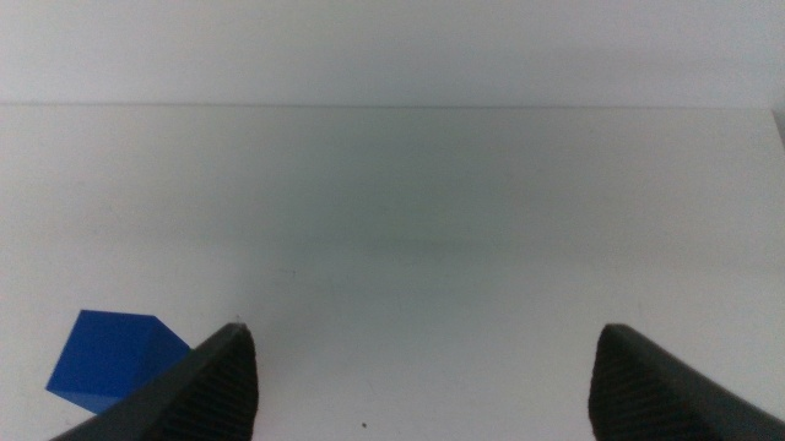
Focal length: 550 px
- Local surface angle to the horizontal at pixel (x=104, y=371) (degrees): 4
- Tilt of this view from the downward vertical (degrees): 37
